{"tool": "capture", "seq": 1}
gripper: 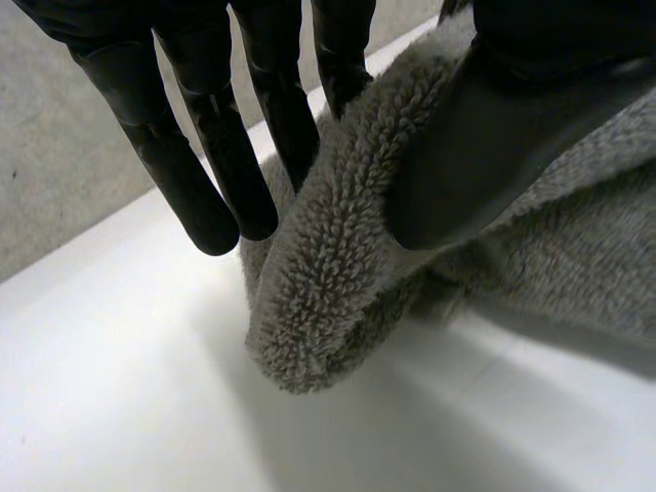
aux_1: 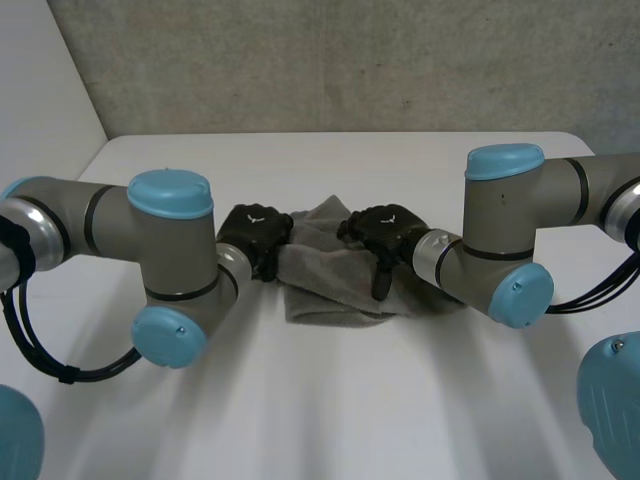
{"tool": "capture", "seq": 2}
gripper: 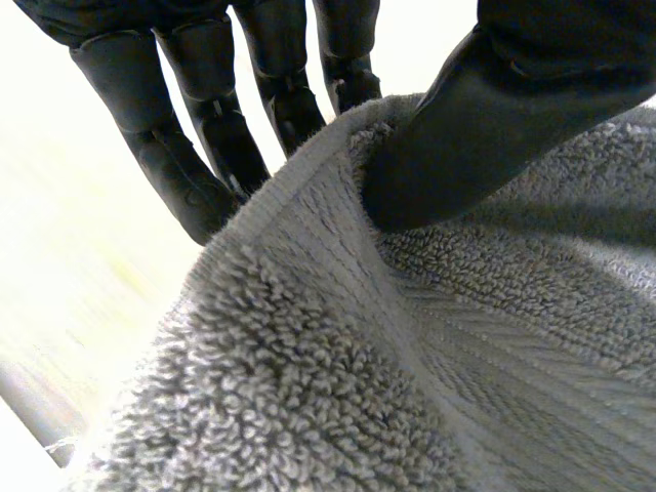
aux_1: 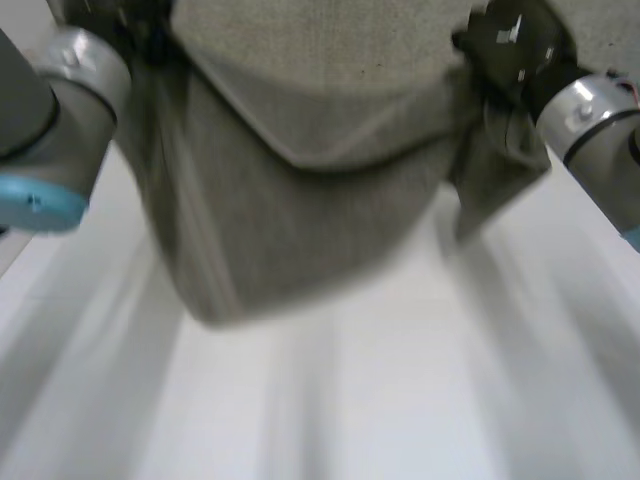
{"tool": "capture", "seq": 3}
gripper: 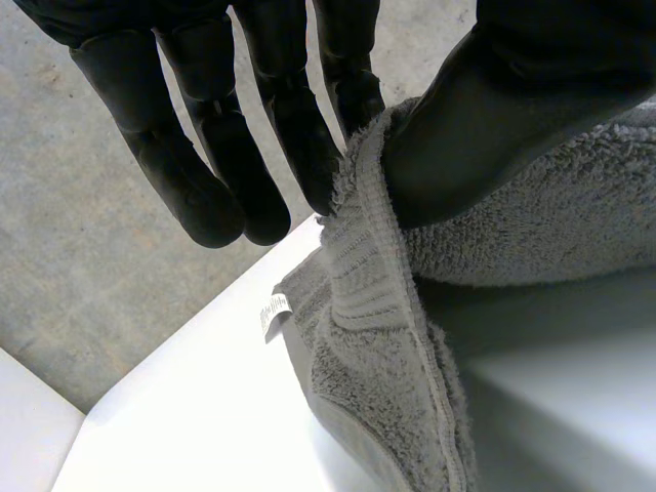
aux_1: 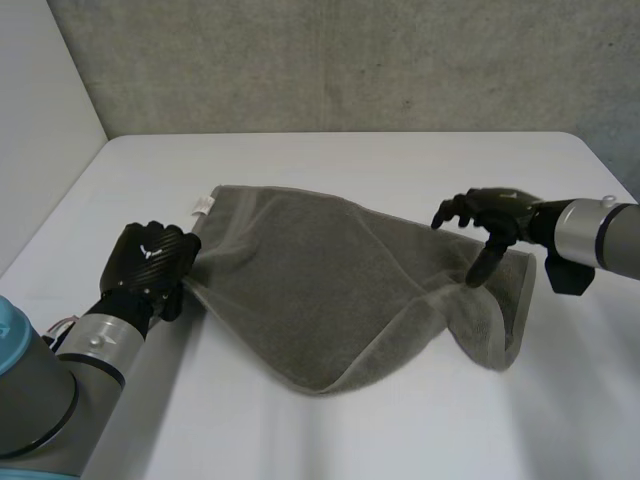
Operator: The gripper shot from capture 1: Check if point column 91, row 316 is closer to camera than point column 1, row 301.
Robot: Yes
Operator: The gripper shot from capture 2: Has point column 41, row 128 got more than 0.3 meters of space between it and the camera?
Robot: Yes
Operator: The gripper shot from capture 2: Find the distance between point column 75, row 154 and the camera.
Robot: Point column 75, row 154 sits about 0.578 meters away.
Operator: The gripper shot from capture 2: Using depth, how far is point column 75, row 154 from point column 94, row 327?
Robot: Best guess: 0.251 meters.
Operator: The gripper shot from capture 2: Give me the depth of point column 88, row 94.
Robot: It's 0.587 meters away.
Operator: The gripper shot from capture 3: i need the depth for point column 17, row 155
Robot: Depth: 0.573 meters.
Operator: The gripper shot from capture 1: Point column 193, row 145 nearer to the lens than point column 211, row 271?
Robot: No
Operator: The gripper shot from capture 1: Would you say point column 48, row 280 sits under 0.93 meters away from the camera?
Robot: Yes
